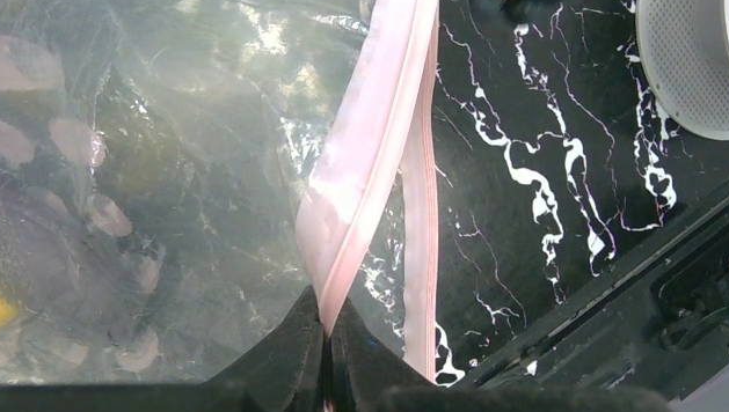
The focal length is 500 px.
- How far does the camera sit from the spot at pixel (90, 300)?
(1) 61.0 centimeters
(2) 19.0 centimeters
(3) 28.0 centimeters
(4) 41.3 centimeters
- (3) 28.0 centimeters
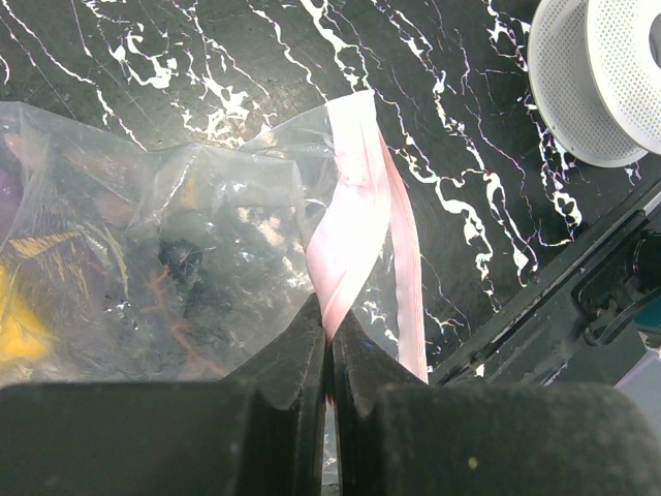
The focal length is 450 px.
- How far does the camera sit from the spot at pixel (507, 111)?
(1) 41.0 centimeters
(2) 24.7 centimeters
- (1) 41.0 centimeters
